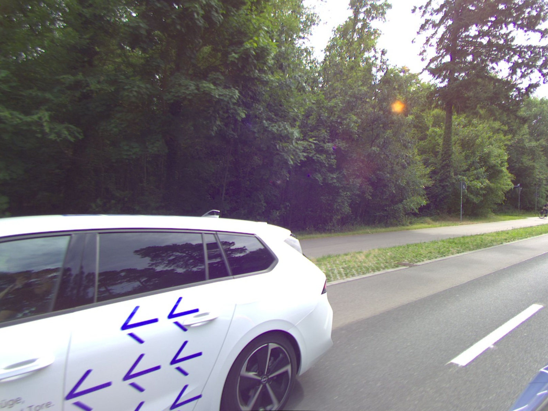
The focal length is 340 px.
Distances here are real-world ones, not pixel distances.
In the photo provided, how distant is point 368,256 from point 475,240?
22.5ft

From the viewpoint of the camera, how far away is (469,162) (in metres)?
28.7

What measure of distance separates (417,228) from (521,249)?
743 centimetres

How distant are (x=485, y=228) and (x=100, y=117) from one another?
811 inches

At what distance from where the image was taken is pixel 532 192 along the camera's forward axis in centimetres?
4592

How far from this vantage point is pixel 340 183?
15131mm

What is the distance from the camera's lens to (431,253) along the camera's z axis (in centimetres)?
1030

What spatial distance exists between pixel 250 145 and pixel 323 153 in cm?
398

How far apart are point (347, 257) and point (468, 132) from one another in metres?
29.7

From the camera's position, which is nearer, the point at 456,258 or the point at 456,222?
the point at 456,258

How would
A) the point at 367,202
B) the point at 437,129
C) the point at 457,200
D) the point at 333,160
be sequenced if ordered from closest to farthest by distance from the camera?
the point at 333,160 → the point at 367,202 → the point at 457,200 → the point at 437,129

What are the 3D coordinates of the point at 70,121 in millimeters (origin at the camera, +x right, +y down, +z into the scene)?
(-5844, -2323, 9827)

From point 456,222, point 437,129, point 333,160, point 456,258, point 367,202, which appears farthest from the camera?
point 437,129

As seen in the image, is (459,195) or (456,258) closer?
(456,258)

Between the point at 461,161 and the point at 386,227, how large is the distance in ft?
47.3

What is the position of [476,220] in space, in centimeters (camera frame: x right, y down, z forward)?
(1627, 114, 2715)

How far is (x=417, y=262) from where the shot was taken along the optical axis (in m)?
9.03

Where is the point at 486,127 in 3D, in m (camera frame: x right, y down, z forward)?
(21.47, -7.59, 33.92)

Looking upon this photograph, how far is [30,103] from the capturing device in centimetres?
892

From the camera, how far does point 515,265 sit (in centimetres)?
840

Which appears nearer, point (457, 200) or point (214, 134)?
point (214, 134)

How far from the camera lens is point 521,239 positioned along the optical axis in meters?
14.8

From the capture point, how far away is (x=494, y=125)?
131 feet
